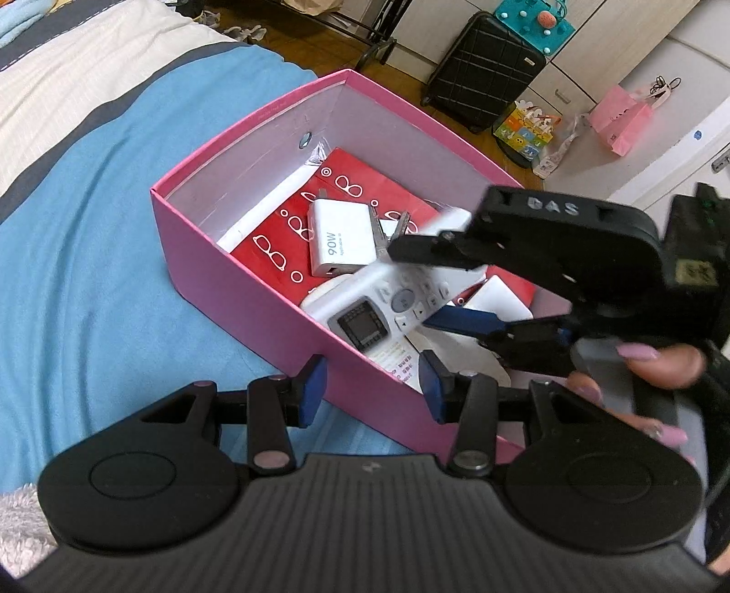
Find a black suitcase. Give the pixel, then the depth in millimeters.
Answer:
[484, 64], 1127 millimeters

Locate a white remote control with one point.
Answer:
(388, 301)

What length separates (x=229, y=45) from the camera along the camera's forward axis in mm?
379

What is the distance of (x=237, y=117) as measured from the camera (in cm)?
32.2

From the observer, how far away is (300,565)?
3.6cm

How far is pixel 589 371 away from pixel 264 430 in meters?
0.12

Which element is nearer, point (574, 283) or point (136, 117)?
point (574, 283)

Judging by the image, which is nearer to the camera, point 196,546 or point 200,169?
point 196,546

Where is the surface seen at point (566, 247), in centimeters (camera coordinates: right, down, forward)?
(7.0, -1.2, 10.8)

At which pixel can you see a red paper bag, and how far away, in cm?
(269, 249), 24.5 cm

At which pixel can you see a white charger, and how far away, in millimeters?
(331, 237), 247 millimeters

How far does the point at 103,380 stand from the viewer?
0.17 m

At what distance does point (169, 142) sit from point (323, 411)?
0.28m

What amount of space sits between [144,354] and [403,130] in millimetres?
265

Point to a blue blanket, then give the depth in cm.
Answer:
(91, 228), 20.6 cm

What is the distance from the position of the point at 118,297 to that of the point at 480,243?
0.24 meters

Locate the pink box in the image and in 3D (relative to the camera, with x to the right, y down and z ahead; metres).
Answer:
(256, 292), at (-0.050, 0.005, 0.145)

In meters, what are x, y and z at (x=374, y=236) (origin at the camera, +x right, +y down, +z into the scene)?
(0.003, -0.035, 0.260)

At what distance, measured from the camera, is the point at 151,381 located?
0.616 feet

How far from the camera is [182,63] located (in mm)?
322

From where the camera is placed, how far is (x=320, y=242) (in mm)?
243

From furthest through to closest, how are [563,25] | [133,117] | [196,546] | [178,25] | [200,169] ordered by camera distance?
[563,25], [178,25], [133,117], [200,169], [196,546]

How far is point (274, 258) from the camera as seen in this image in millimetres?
243
